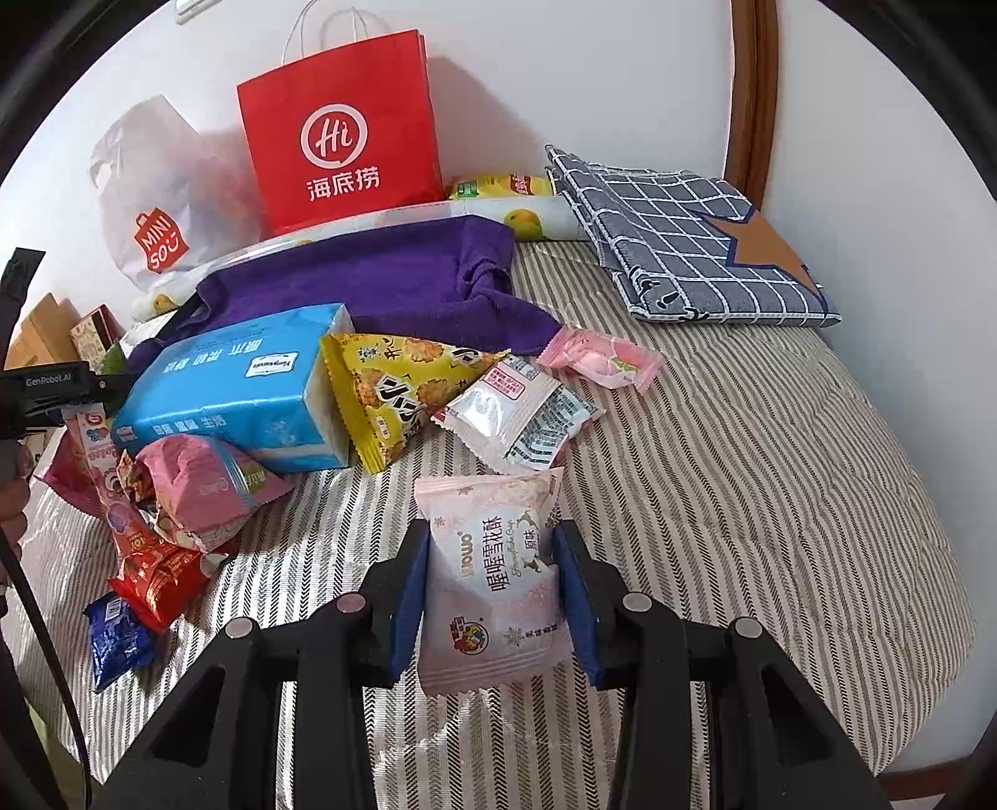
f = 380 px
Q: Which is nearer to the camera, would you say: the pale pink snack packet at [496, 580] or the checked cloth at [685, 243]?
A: Between the pale pink snack packet at [496, 580] and the checked cloth at [685, 243], the one more in the foreground is the pale pink snack packet.
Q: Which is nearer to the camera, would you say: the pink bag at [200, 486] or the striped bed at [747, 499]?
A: Between the pink bag at [200, 486] and the striped bed at [747, 499], the one more in the foreground is the pink bag.
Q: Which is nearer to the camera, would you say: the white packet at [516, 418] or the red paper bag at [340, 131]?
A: Between the white packet at [516, 418] and the red paper bag at [340, 131], the one more in the foreground is the white packet.
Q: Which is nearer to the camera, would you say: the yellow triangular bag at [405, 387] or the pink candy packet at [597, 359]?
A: Between the yellow triangular bag at [405, 387] and the pink candy packet at [597, 359], the one more in the foreground is the yellow triangular bag.
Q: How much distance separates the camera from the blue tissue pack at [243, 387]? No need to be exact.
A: The blue tissue pack at [243, 387] appears at a camera distance of 15 centimetres.
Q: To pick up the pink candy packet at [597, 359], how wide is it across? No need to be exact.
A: The physical width of the pink candy packet at [597, 359] comes out to 3 centimetres.
